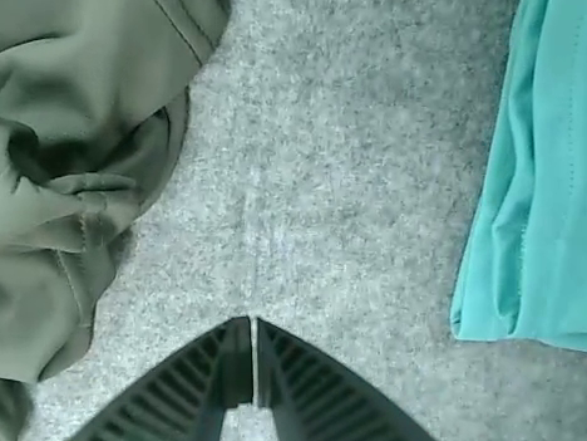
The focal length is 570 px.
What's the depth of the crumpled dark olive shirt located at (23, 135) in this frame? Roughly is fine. ~0.16 m
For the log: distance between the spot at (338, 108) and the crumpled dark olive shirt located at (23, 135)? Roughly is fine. ~0.10 m
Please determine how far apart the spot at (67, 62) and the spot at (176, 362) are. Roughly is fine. ~0.11 m
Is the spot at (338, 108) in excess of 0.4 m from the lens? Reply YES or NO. NO
